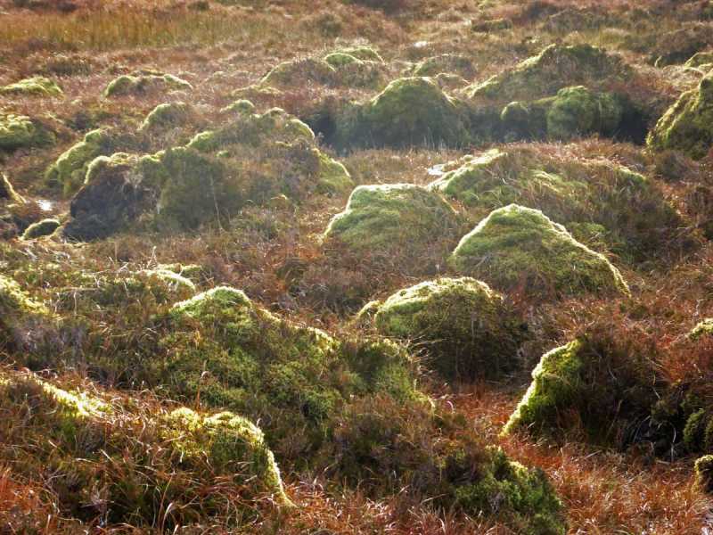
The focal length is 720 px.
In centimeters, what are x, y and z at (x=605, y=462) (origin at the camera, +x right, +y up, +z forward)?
(171, -134, 494)

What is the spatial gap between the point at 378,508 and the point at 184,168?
7511 millimetres

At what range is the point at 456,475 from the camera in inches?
162

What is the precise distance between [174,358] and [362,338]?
4.94ft

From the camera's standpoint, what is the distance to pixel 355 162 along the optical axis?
1266 cm

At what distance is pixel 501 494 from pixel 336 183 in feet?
26.0

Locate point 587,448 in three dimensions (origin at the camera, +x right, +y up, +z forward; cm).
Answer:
(166, -130, 516)

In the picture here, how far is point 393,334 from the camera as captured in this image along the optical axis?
21.0 feet

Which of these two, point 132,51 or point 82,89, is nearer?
point 82,89

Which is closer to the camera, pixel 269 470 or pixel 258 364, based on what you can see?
pixel 269 470

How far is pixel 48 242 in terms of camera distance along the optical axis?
885cm

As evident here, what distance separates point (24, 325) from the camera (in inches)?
191

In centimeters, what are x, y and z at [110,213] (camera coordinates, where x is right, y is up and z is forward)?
(-349, 77, 1022)

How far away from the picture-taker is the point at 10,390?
12.4ft

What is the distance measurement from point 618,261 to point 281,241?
4149mm

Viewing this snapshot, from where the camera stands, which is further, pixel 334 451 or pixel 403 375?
pixel 403 375

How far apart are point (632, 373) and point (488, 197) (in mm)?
4930

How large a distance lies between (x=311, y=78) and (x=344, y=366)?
550 inches

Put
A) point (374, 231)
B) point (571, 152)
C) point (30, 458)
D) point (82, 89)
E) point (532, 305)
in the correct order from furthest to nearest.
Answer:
1. point (82, 89)
2. point (571, 152)
3. point (374, 231)
4. point (532, 305)
5. point (30, 458)

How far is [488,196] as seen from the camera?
10086 millimetres

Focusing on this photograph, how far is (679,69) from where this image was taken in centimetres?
1736

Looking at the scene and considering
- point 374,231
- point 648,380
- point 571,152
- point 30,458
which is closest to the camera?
point 30,458

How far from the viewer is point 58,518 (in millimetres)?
3074
